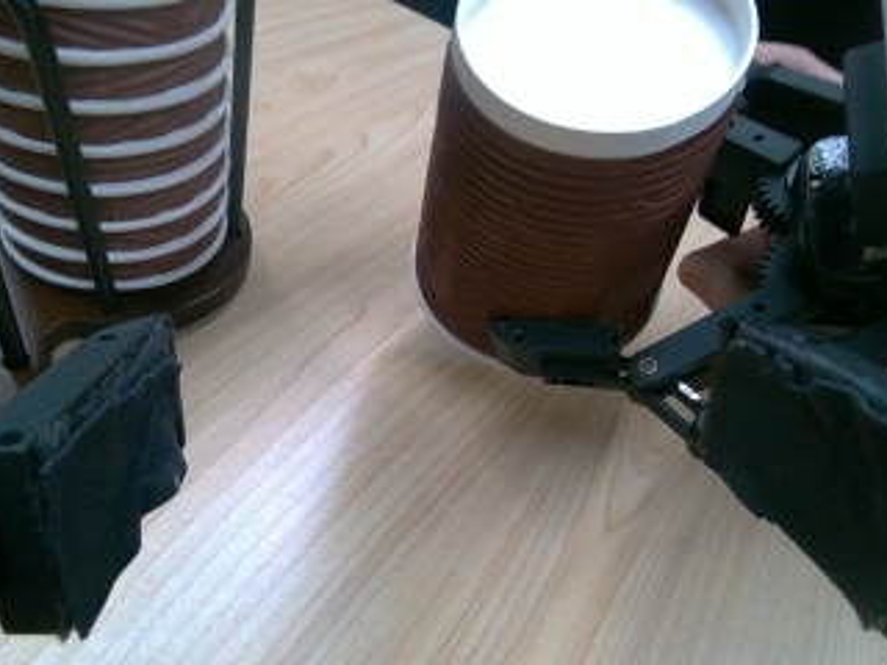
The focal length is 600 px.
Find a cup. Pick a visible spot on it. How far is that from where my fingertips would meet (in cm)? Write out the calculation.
Where the fingertips would meet: pixel (436, 343), depth: about 11.2 cm
Cup: pixel (583, 181), depth: about 14.2 cm
Ahead = object depth - fingertip depth = 14.2 - 11.2 = 3.0 cm
Right of the fingertips: about 3.8 cm
Down from the fingertips: about -3.8 cm
Distance = sqrt(ahead^2 + right^2 + down^2) = sqrt(3.0^2 + 3.8^2 + (-3.8)^2) = 6.2 cm
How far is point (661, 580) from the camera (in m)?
0.204
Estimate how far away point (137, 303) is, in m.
0.226
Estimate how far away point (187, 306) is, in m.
0.232
